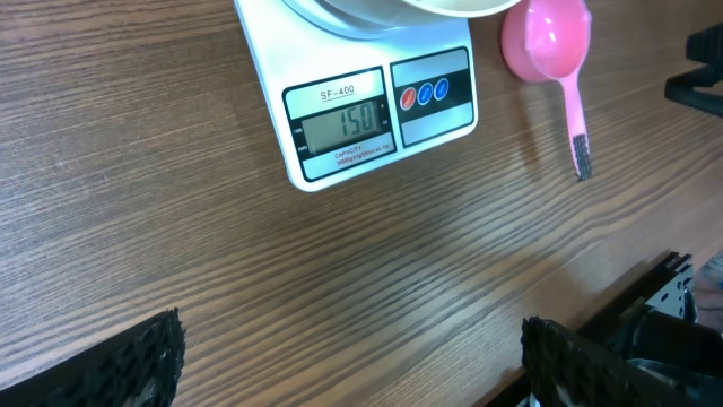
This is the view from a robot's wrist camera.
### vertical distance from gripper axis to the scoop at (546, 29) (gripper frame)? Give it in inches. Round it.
A correction of 3 in up.

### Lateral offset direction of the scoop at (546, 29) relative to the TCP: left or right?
From what I can see, right.

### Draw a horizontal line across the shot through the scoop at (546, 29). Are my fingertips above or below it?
The fingertips appear below the scoop at (546, 29) in the shot.

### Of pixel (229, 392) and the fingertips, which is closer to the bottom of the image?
Pixel (229, 392) is closer to the bottom edge than the fingertips.

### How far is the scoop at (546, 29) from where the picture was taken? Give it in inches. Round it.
12 in from the camera.

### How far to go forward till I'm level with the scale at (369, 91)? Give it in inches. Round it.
6 in more.

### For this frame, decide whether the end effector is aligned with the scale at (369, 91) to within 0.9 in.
Nope

